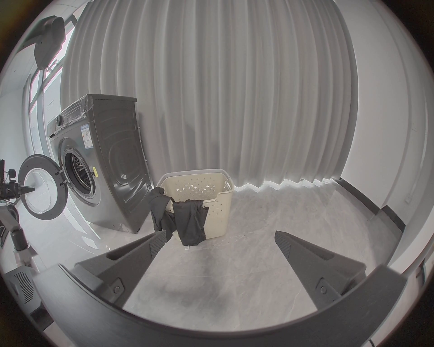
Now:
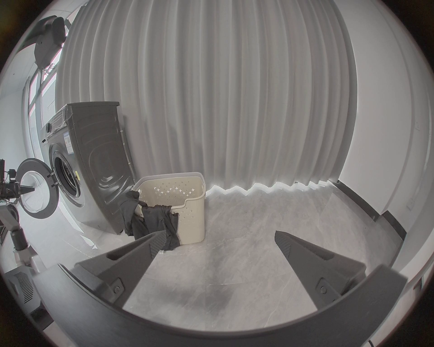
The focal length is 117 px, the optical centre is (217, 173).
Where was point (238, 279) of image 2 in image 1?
[263, 267]
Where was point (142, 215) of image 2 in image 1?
[172, 211]
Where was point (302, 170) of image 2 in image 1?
[307, 168]
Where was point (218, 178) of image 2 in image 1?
[232, 176]
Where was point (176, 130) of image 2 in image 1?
[194, 128]
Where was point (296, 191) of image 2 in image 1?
[303, 188]
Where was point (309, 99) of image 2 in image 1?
[315, 102]
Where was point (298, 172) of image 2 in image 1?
[305, 170]
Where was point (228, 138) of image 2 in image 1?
[244, 137]
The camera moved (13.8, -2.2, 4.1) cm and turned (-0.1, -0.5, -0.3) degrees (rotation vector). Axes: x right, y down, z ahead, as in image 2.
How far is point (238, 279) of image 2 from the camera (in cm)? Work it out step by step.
Match in image 1: (263, 267)
Lens distortion: too large to triangulate
Depth by eye ≈ 44.2 cm
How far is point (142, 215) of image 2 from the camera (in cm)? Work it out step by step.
Match in image 1: (172, 211)
Lens distortion: too large to triangulate
Depth by eye ≈ 45.4 cm
